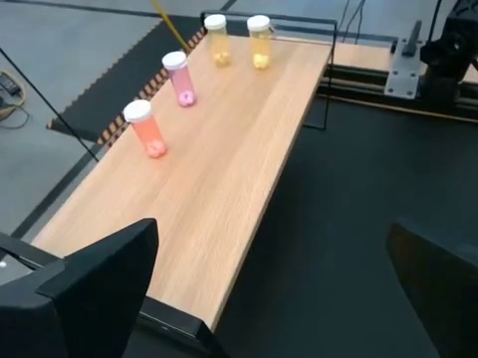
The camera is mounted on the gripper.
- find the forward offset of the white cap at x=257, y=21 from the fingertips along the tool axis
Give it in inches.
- 13.2 inches
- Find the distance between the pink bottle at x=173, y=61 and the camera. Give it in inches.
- 14.0 inches
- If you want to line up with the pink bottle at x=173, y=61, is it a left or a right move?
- left
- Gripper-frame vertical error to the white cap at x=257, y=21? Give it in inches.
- 4.2 inches up
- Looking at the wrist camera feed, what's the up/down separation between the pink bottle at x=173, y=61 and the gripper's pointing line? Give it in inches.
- 2.4 inches up
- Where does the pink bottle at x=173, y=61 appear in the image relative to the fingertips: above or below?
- above
